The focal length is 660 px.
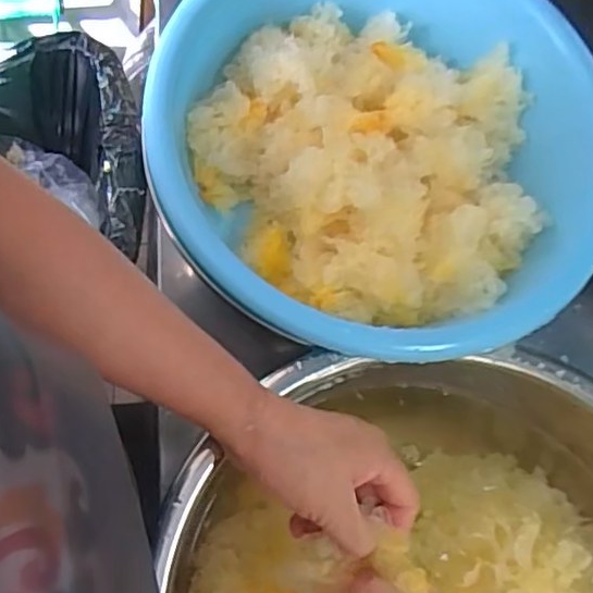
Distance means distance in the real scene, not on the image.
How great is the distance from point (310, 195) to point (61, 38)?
592 millimetres

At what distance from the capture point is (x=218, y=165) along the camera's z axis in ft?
1.79

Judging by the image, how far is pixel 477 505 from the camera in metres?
0.52

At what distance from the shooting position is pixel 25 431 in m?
0.21

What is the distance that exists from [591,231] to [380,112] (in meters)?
0.17

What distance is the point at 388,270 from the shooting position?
50.5 cm

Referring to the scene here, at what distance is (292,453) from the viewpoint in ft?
1.29

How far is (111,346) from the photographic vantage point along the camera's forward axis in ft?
1.15

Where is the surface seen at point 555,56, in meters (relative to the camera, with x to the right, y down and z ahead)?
(0.192, -0.192, 0.597)

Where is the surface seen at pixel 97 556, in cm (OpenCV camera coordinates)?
(-7.5, 9.6, 23.7)

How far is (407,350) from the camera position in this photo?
477mm

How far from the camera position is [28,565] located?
7.63 inches

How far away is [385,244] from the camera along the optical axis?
0.51 m

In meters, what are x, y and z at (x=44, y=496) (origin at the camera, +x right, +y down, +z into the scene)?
(-0.084, 0.066, 0.207)
